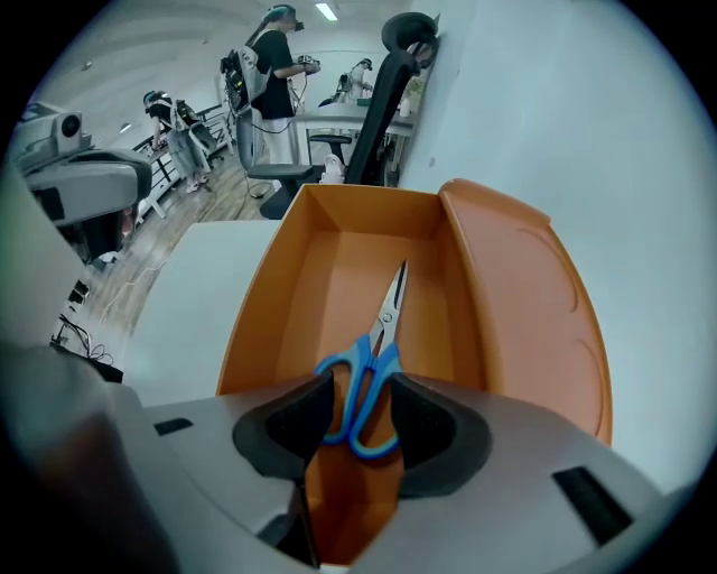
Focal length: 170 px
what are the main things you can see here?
scissors, open box, office chair, people, gripper
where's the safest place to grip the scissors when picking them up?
by the handles
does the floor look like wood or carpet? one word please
wood
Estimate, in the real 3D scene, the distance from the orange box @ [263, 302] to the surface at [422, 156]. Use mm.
582 mm.
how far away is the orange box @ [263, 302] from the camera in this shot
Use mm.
101 mm.
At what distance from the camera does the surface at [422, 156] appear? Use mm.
419 mm.
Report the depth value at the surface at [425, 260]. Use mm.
165 mm.
